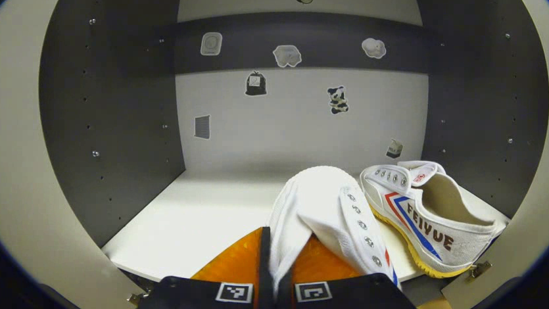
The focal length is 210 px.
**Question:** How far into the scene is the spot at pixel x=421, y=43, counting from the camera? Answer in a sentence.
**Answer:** From the viewpoint of this photo, the spot at pixel x=421, y=43 is 28.3 cm away.

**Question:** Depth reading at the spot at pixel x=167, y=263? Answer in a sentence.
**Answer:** The estimated depth of the spot at pixel x=167, y=263 from the camera is 16.1 cm.

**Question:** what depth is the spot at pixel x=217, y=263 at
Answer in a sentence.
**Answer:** Looking through the camera, the spot at pixel x=217, y=263 is about 9.1 cm away.

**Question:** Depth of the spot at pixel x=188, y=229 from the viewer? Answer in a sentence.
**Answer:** Looking through the camera, the spot at pixel x=188, y=229 is about 22.4 cm away.

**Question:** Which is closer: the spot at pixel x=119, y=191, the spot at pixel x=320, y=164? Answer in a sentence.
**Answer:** Of the spot at pixel x=119, y=191 and the spot at pixel x=320, y=164, the shallower in depth is the spot at pixel x=119, y=191.

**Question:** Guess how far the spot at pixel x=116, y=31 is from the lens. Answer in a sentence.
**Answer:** From where the picture was taken, the spot at pixel x=116, y=31 is about 15.5 cm away.

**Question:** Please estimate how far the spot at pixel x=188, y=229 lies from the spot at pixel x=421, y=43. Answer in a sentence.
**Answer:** The 3D distance between the spot at pixel x=188, y=229 and the spot at pixel x=421, y=43 comes to 52.5 cm.

